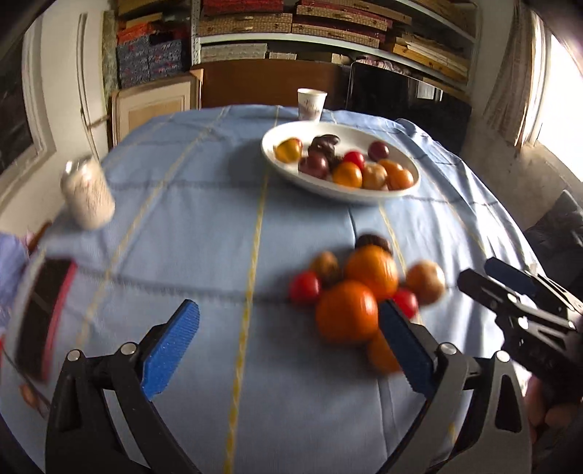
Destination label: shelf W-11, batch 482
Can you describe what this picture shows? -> A black gripper reaches over a table with a blue striped cloth, where a pile of fruit sits in front of a white bowl holding more fruit.
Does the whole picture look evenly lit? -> No, bright light comes in from the right while other areas are darker.
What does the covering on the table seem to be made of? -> It seems to be made of fabric.
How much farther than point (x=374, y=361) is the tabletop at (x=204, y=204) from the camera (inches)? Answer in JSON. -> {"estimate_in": 5.0}
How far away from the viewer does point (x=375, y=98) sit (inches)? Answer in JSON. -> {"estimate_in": 41.6}
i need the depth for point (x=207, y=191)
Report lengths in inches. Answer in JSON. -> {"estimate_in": 11.0}
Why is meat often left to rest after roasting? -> Resting helps the meat keep more of its juices when it is cut.
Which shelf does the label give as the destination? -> The label gives shelf W-11.
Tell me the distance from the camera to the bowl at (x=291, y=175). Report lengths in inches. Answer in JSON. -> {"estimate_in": 10.2}
